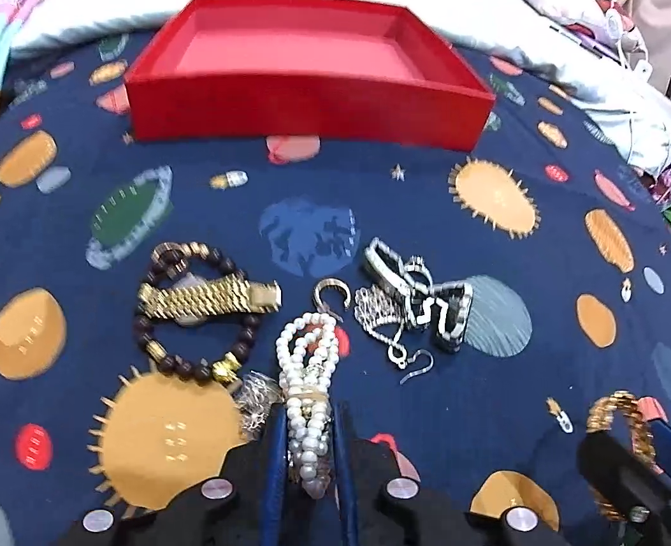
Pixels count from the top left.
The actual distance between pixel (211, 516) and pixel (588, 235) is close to 29 cm.
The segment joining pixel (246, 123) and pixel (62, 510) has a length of 23 cm.
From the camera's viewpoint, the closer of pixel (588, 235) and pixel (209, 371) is pixel (209, 371).
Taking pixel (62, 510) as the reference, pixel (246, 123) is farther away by 13 cm.
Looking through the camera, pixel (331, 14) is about 37 cm away.
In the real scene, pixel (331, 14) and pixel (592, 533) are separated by 49 cm, point to point.
